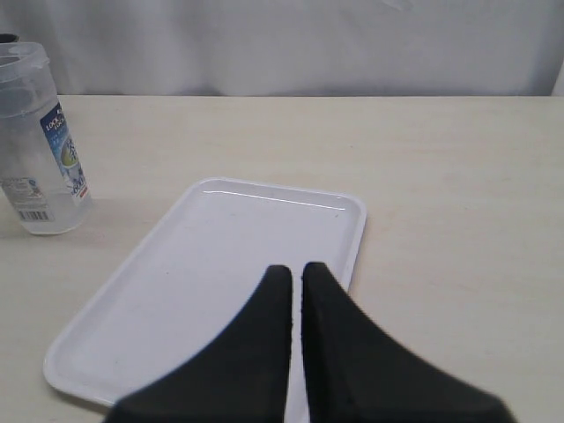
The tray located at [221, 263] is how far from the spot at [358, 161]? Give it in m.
approximately 0.228 m
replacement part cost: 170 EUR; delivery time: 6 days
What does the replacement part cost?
170 EUR
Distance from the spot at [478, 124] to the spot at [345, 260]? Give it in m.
approximately 0.335 m
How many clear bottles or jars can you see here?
There is one, at the left edge of the photo.
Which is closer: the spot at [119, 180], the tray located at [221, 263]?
the tray located at [221, 263]
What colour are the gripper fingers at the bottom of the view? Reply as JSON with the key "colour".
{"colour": "black"}
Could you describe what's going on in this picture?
A shallow, pale object with rounded corners and a raised rim rests on a light wooden surface, with a labelled, see-through vessel standing at the left edge. Dark gripper fingers reach in from the bottom, and a plain greyish-white backdrop runs along the top.
